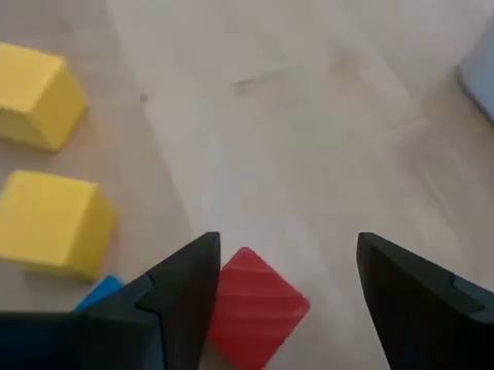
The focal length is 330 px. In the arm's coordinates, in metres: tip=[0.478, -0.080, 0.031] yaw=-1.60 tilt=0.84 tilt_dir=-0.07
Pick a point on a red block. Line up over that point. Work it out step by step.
Red block: pixel (254, 306)
Going straight down, the gripper lands at: (277, 269)
Offset right in the image ≈ -0.010 m
Offset up in the image ≈ -0.019 m
Image right, in the arm's axes = (cos(yaw), sin(yaw)) = (cos(-1.60), sin(-1.60)) = (-0.029, -1.000)
Image up, in the arm's axes = (-sin(yaw), cos(yaw)) = (1.000, -0.029)
Move = offset right × image right + offset up × image up = -0.010 × (-0.029, -1.000) + (-0.019) × (1.000, -0.029) = (-0.019, 0.011) m
Goal = tip + move = (0.478, -0.080) + (-0.019, 0.011) = (0.459, -0.069) m
Length of the move = √((-0.019)² + 0.011²) = 0.022 m
Lined up before the move (within 0.02 m)? 0.022 ≥ 0.02, so no
